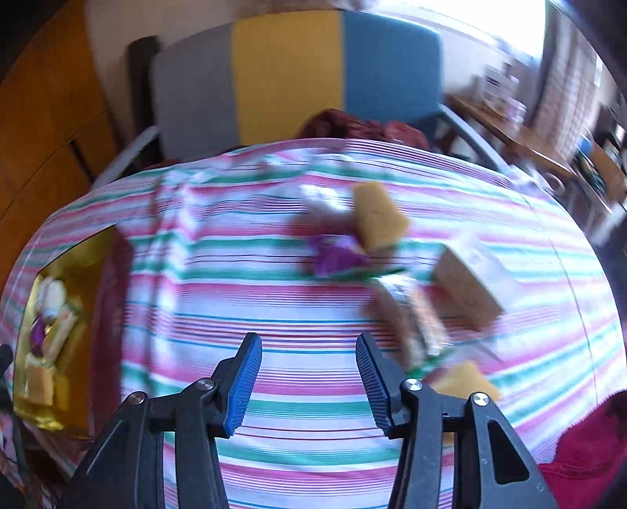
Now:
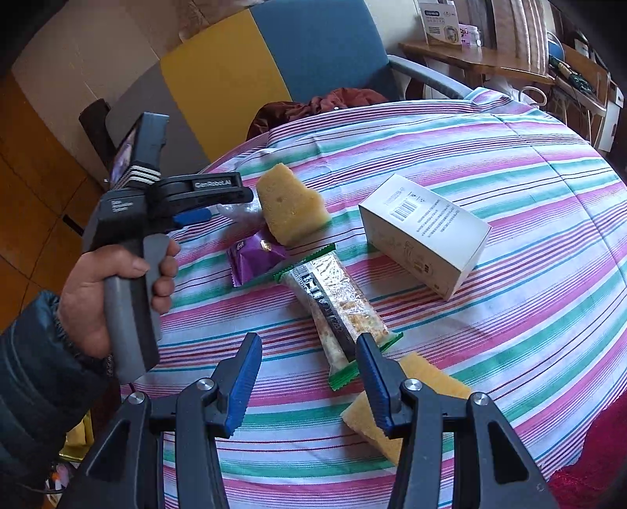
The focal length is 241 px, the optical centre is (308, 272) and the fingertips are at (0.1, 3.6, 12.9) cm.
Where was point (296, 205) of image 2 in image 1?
[389, 222]
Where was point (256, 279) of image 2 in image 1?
[336, 275]
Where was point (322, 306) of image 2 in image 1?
[407, 313]
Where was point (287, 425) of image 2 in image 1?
[356, 414]
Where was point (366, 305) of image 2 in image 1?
[438, 321]
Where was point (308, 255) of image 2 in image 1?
[389, 268]
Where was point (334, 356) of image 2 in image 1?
[414, 355]
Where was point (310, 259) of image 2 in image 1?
[392, 272]
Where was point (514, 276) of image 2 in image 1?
[521, 327]
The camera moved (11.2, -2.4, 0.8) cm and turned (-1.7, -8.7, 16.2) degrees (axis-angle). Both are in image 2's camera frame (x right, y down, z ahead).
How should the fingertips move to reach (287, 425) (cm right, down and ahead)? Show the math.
Same point in image 1: (356, 414)
Lens distortion: too large to triangulate
Estimated depth ~ 15.9 cm
Right of the camera ~ -1.6 cm
Down from the camera ~ 11.8 cm
From the fingertips = (right, down, depth) - fingertips = (-1.6, 11.8, 15.9) - (0.1, 3.6, 12.9) = (-1.7, 8.2, 3.0) cm
Would closing now pinch that exact spot? no
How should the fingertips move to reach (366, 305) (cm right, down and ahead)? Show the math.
Same point in image 1: (438, 321)
Lens distortion: too large to triangulate
Estimated depth ~ 17.1 cm
Right of the camera ~ 4.3 cm
Down from the camera ~ 2.4 cm
From the fingertips = (right, down, depth) - fingertips = (4.3, 2.4, 17.1) - (0.1, 3.6, 12.9) = (4.2, -1.2, 4.2) cm
Would closing now pinch that exact spot? no
